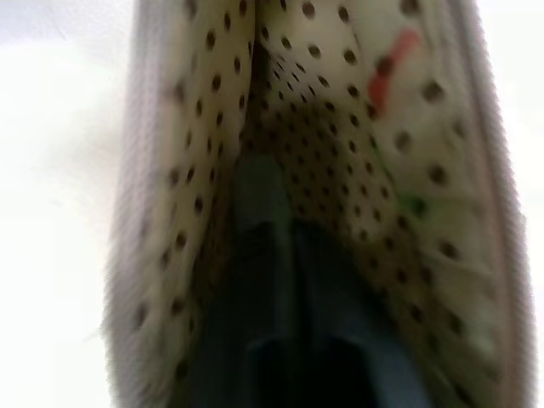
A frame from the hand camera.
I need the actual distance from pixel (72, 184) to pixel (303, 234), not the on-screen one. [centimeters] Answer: approx. 10.2 centimeters
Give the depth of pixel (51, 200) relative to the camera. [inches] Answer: approx. 5.1 inches
